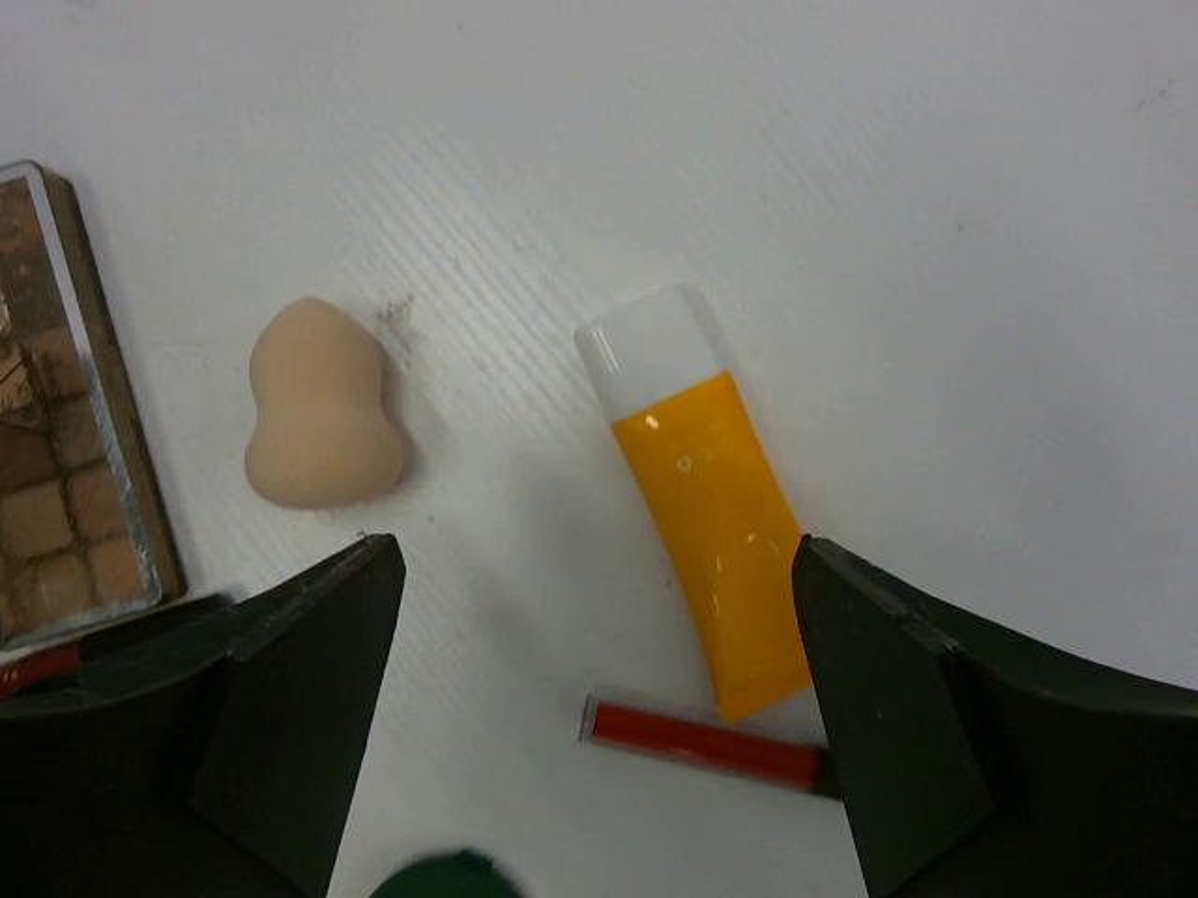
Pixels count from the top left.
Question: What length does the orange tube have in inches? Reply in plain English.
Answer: Around 4.6 inches long.

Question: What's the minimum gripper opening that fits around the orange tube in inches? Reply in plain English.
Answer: Looks like 1.4 inches.

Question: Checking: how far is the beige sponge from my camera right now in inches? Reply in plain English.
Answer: Close to 7.0 inches.

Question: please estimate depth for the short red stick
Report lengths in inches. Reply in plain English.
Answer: Estimated at 8.0 inches.

